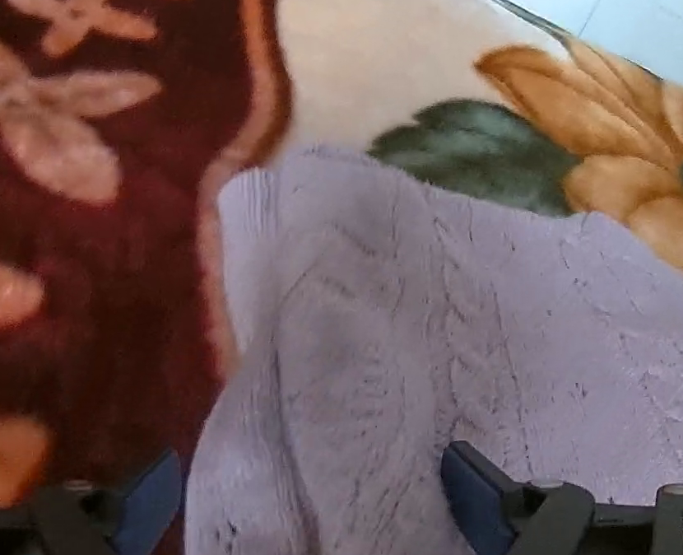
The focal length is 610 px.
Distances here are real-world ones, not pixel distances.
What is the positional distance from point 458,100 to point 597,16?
0.444 meters

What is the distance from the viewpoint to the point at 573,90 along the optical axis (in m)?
0.537

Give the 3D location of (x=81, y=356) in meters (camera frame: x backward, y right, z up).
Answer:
(-0.196, -0.089, -0.027)

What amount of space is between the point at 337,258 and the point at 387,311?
2.5 centimetres

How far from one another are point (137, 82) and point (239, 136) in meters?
0.073

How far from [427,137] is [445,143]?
0.014 metres

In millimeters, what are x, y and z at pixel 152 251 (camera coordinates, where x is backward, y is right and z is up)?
(-238, -76, 11)

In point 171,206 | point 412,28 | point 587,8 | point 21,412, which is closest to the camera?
point 21,412

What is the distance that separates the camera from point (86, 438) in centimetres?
17.6

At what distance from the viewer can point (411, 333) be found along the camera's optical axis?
0.185 metres

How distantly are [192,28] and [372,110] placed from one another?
138 millimetres

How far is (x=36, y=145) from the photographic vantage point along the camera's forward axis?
253mm

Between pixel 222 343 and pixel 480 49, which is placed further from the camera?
pixel 480 49

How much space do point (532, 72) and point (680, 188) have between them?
0.589ft

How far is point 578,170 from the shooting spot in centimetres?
47.1

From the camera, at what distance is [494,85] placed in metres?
0.491

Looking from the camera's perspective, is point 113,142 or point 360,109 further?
point 360,109

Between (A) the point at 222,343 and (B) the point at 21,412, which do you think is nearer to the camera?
(B) the point at 21,412

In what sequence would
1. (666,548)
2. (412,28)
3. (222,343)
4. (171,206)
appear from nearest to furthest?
(666,548) < (222,343) < (171,206) < (412,28)

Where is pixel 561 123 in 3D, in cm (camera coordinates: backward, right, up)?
(-50.2, 19.3, 13.6)

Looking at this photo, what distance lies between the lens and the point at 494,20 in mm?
557

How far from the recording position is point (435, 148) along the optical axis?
40.7cm

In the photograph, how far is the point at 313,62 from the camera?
1.368 ft
